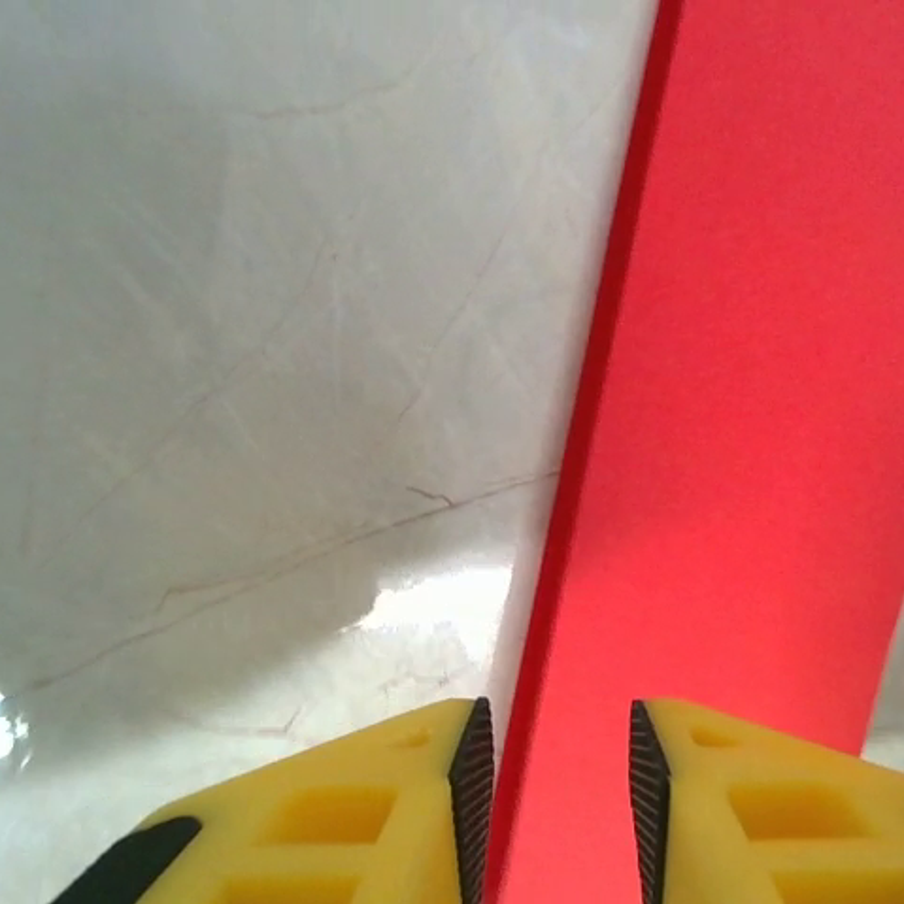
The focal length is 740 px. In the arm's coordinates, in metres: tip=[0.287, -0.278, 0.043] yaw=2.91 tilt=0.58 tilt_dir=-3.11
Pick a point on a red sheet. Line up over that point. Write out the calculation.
Red sheet: at (831, 150)
Spot straight below the gripper: (463, 637)
Offset right in the image ≈ 0.070 m
Offset up in the image ≈ 0.072 m
Image right, in the arm's axes = (cos(yaw), sin(yaw)) = (cos(2.91), sin(2.91)) = (-0.973, 0.230)
Image up, in the arm's axes = (-sin(yaw), cos(yaw)) = (-0.230, -0.973)
Move = offset right × image right + offset up × image up = 0.070 × (-0.973, 0.230) + 0.072 × (-0.230, -0.973) = (-0.085, -0.054) m
Target = tip + move = (0.287, -0.278) + (-0.085, -0.054) = (0.202, -0.332) m
Length of the move = √((-0.085)² + (-0.054)²) = 0.101 m
Lined up already (within 0.02 m)? 0.101 ≥ 0.02, so no
